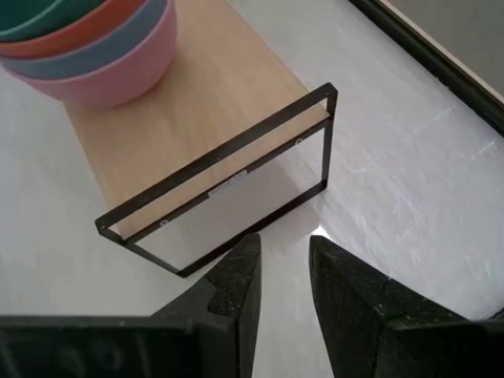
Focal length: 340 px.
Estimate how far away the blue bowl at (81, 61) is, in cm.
24.4
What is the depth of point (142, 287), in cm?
40.2
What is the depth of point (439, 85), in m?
0.462
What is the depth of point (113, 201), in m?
0.267
